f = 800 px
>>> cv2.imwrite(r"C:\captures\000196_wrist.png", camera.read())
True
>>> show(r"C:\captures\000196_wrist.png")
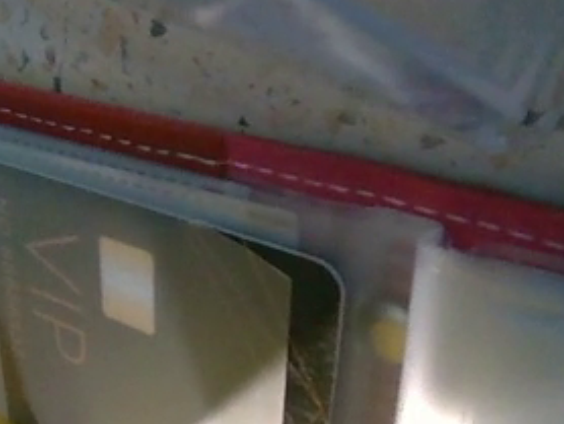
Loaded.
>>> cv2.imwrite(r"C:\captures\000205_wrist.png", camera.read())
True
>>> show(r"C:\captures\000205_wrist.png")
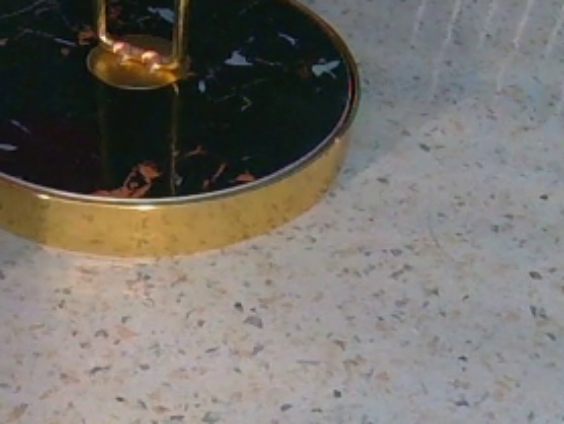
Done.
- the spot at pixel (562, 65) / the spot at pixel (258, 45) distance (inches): 5.3
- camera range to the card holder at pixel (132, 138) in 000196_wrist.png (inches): 3.6
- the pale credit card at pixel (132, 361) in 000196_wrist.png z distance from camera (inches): 3.8
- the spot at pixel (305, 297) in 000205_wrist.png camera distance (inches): 9.2
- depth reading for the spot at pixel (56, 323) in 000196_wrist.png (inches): 4.1
